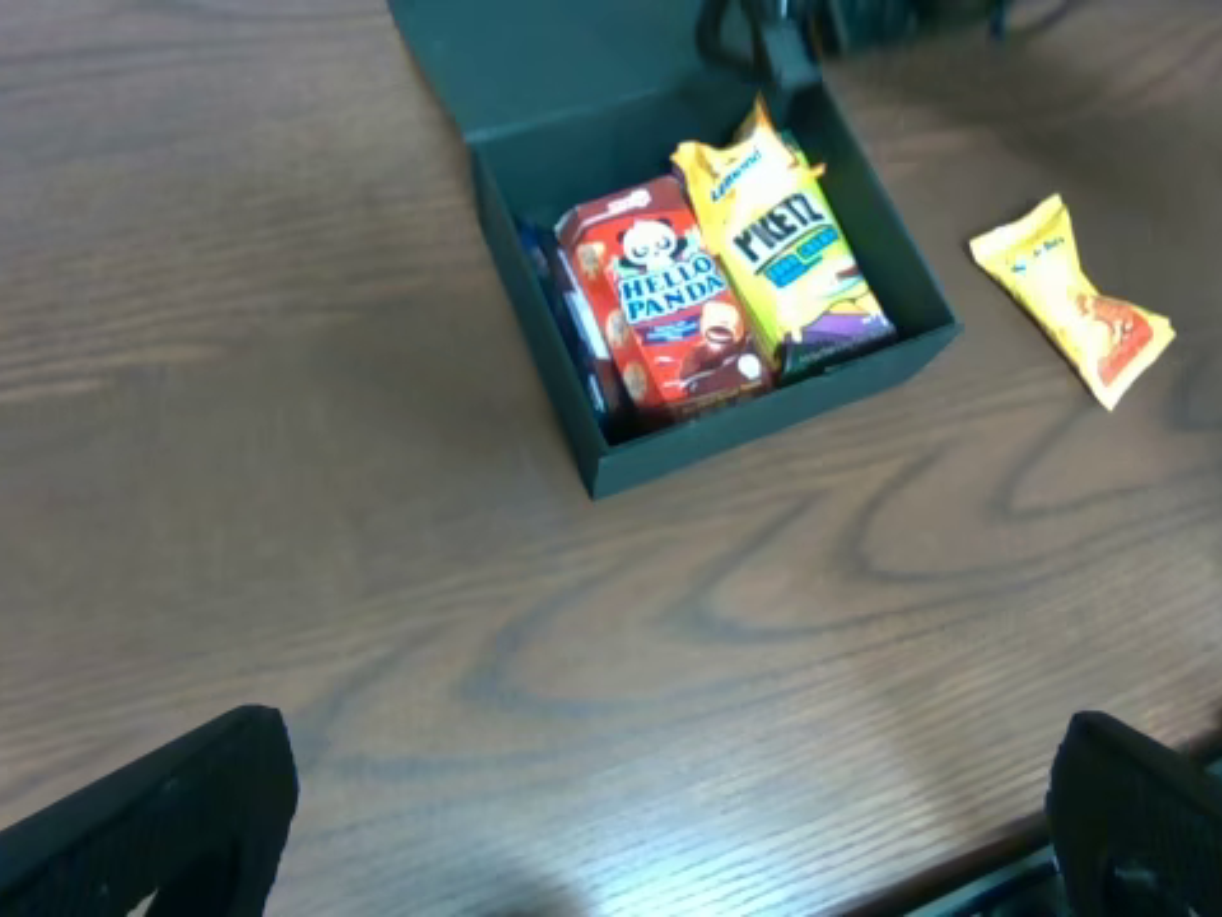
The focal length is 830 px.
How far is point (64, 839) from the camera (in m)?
0.063
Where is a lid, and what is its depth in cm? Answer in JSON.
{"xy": [525, 59], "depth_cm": 45.2}
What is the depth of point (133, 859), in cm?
6.9
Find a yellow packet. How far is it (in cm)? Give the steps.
Pixel: (1108, 334)
Endpoints: (1014, 224), (1142, 370)
Size in pixels = √((1142 − 1014)² + (370 − 224)²) = 194 px
Physical size ≈ 11.8 cm
Depth = focal length × physical size / size in pixels = 830 × 11.8 / 194 = 50.5 cm
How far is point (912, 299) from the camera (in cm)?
45.0
